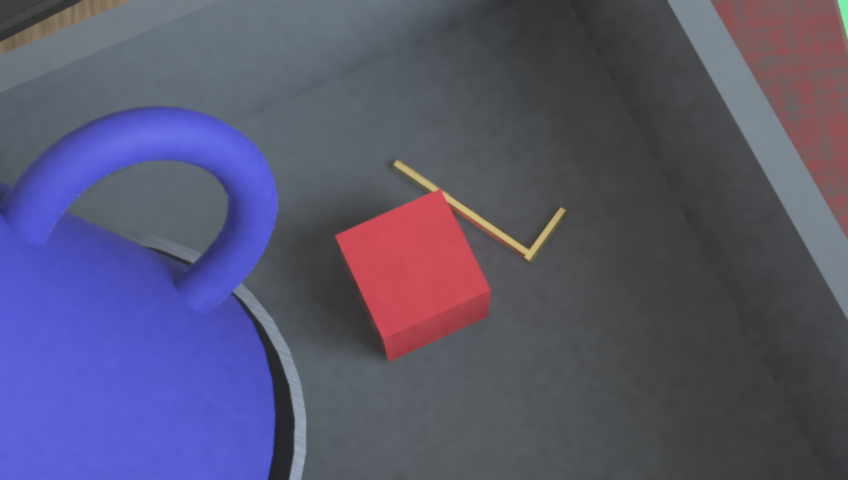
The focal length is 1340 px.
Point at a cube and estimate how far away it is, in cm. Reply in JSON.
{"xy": [414, 274], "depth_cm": 34.3}
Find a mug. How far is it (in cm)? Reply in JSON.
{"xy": [132, 317], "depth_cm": 25.6}
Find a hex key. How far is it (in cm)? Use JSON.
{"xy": [484, 223], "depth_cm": 37.5}
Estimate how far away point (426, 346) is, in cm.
36.9
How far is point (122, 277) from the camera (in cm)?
26.1
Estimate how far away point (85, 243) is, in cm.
25.9
